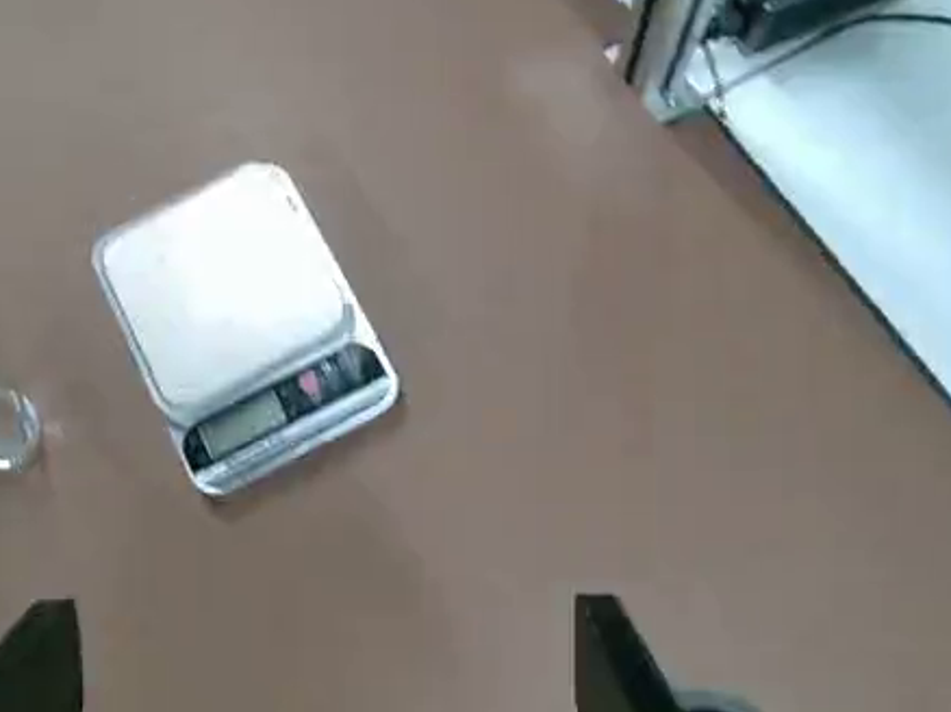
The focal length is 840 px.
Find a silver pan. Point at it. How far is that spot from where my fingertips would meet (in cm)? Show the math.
Where the fingertips would meet: pixel (334, 601), depth ~ 15.6 cm
Silver pan: pixel (242, 322), depth ~ 55.4 cm
Forward = object depth - fingertip depth = 55.4 - 15.6 = 39.8 cm
Right of the fingertips ~ -8.3 cm
Down from the fingertips ~ -4.5 cm
Straight-line distance = sqrt(forward**2 + right**2 + down**2) = sqrt(39.8**2 + (-8.3)**2 + (-4.5)**2) = 40.9 cm
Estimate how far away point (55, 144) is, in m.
0.665
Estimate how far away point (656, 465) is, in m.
0.532
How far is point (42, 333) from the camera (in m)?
0.605
